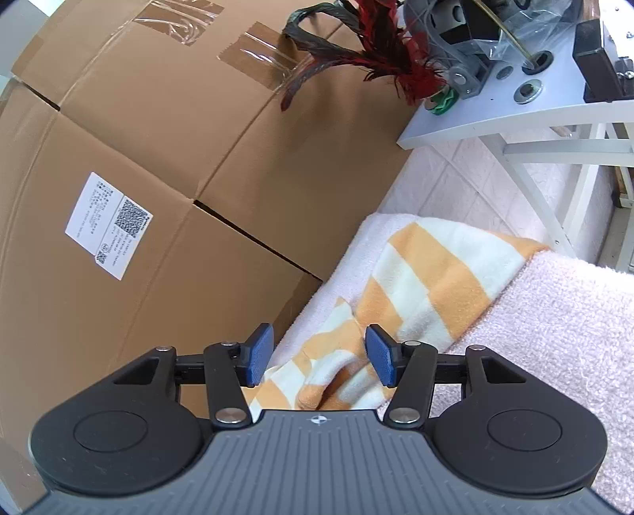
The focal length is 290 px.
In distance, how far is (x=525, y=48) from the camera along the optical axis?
137mm

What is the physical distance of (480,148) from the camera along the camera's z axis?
352 millimetres

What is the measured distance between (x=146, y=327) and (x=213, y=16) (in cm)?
34.4

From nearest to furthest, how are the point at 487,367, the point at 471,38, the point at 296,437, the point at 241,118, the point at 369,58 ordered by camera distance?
the point at 296,437 < the point at 487,367 < the point at 471,38 < the point at 369,58 < the point at 241,118

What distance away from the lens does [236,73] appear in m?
0.249

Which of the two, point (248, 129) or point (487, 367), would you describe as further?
point (248, 129)

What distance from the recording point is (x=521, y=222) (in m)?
0.392

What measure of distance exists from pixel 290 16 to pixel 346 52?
4.06 inches

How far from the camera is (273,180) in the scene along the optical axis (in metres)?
0.282

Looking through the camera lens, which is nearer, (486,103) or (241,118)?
(486,103)

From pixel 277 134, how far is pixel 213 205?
9.3cm

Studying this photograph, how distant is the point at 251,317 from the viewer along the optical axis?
0.308 meters

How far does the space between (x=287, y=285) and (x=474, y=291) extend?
0.704 feet

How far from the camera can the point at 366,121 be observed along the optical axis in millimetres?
300

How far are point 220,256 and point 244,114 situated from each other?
14.2 centimetres

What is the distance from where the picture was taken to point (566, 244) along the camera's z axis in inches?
13.04

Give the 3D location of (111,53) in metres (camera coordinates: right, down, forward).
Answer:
(-0.220, -0.221, 0.204)

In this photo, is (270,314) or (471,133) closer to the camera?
(471,133)

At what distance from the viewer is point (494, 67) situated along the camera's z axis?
7.01 inches

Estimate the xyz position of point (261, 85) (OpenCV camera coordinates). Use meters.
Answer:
(-0.054, -0.172, 0.258)

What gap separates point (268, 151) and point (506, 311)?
0.803 feet

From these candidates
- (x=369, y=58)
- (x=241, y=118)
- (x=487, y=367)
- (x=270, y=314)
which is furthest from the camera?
(x=270, y=314)

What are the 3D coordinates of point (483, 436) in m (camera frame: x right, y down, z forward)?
(0.034, 0.036, 0.045)
